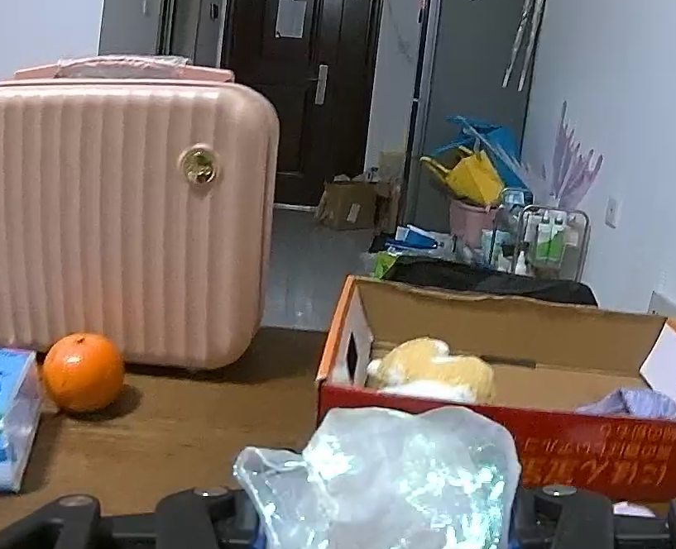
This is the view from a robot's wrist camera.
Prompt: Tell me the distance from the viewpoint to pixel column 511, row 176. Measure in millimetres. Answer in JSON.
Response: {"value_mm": 2473}

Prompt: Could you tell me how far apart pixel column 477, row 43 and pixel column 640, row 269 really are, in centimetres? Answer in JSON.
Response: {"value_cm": 170.4}

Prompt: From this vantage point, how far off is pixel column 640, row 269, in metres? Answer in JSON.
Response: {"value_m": 1.632}

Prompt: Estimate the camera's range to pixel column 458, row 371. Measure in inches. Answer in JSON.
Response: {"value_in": 17.5}

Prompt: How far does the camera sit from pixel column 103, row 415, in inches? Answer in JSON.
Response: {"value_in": 17.6}

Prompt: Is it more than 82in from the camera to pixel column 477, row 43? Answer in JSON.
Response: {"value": true}

